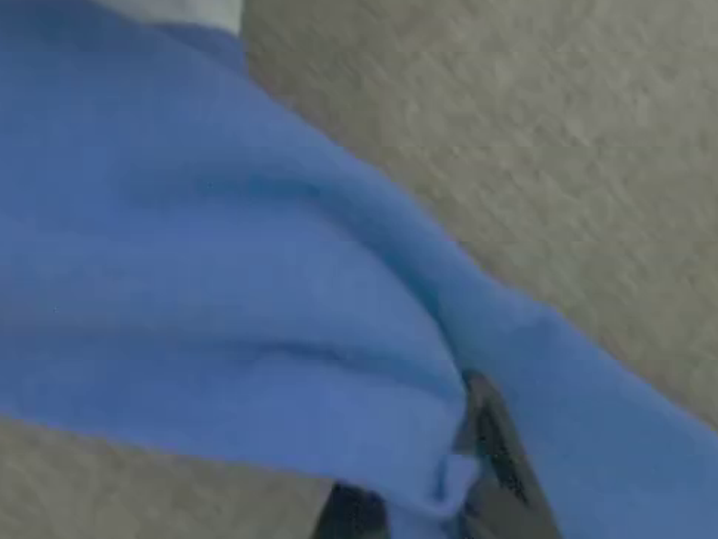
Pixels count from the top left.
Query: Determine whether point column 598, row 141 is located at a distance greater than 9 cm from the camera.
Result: Yes.
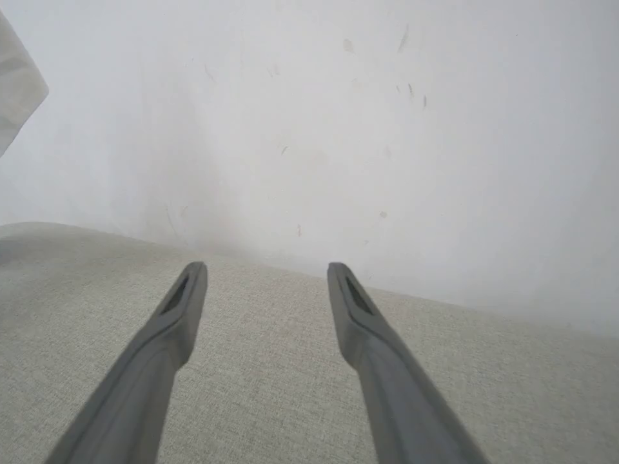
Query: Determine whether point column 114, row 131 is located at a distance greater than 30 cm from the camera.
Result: Yes.
